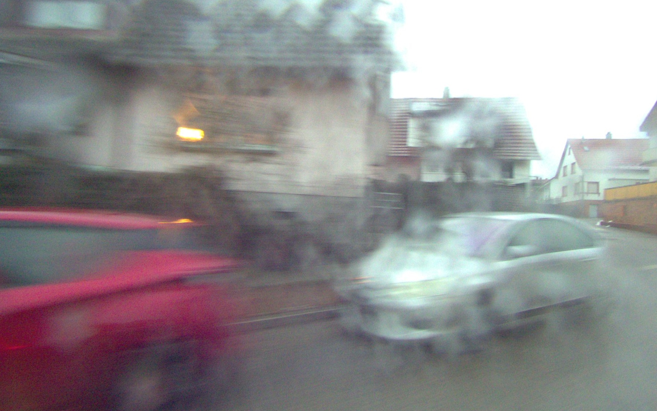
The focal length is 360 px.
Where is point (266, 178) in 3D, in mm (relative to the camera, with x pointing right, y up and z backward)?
(-1364, 569, -7987)

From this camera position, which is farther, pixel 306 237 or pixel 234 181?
pixel 234 181

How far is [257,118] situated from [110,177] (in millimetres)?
2326

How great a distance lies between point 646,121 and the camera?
93.7 ft

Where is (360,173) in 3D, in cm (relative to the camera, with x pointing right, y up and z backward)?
(70, 67, -783)

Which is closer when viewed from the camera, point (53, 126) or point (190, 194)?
point (190, 194)

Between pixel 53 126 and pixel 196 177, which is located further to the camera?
pixel 53 126

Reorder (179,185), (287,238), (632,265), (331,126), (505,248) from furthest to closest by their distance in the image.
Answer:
1. (632,265)
2. (331,126)
3. (287,238)
4. (179,185)
5. (505,248)

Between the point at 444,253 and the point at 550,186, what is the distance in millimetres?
64888

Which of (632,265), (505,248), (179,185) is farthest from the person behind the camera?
(632,265)

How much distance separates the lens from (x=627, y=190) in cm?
2592

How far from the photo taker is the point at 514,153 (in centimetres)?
2177

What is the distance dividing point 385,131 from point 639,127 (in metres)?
27.0

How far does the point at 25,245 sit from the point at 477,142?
38.1 feet

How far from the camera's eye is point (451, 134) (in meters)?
12.8

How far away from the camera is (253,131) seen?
261 inches

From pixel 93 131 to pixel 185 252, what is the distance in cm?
735

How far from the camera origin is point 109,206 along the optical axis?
525 centimetres

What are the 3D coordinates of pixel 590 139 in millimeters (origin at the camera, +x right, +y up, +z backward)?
(33781, 8160, -45918)

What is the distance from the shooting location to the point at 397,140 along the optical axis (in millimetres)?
23792

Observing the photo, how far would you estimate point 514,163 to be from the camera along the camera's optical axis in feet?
72.5

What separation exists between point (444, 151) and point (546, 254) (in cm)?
876

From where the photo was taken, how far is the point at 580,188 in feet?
142
